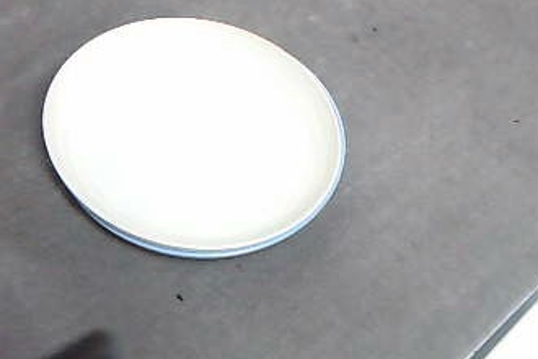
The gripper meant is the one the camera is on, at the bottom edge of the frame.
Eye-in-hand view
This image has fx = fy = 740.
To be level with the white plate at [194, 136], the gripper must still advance 15.9 inches.
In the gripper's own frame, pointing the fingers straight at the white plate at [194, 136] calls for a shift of 4.9 inches to the left and 3.7 inches down.
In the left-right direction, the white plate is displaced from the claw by 4.9 inches to the left.
